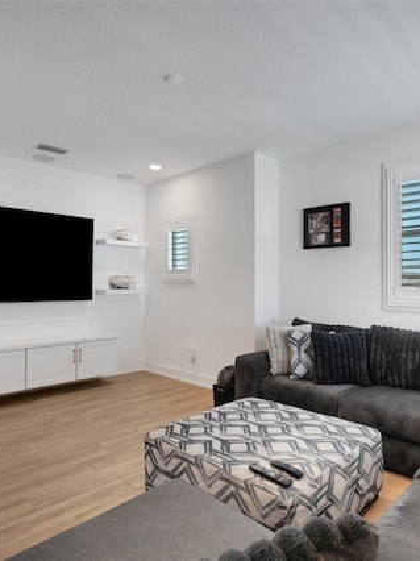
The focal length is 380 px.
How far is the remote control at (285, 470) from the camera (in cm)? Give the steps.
Edges: (272, 460), (302, 477)
Physical span across the line of sight ≈ 15.3 cm
Apparent span = √((302 - 272)² + (477 - 460)²) = 34 px
Depth = focal length × physical span / apparent span = 380 × 15.3 / 34 = 171.0 cm
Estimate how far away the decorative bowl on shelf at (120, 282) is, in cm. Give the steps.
Edges: (108, 282), (135, 282)
Physical span across the line of sight ≈ 36.1 cm
Apparent span = 135 - 108 = 27 px
Depth = focal length × physical span / apparent span = 380 × 36.1 / 27 = 508.1 cm
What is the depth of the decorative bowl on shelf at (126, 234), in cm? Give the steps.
Edges: (111, 233), (138, 237)
Physical span across the line of sight ≈ 36.1 cm
Apparent span = √((138 - 111)² + (237 - 233)²) = 27 px
Depth = focal length × physical span / apparent span = 380 × 36.1 / 27 = 508.1 cm
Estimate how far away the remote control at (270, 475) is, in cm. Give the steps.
Edges: (249, 465), (291, 485)
Physical span across the line of sight ≈ 20.0 cm
Apparent span = √((291 - 249)² + (485 - 465)²) = 47 px
Depth = focal length × physical span / apparent span = 380 × 20.0 / 47 = 161.7 cm
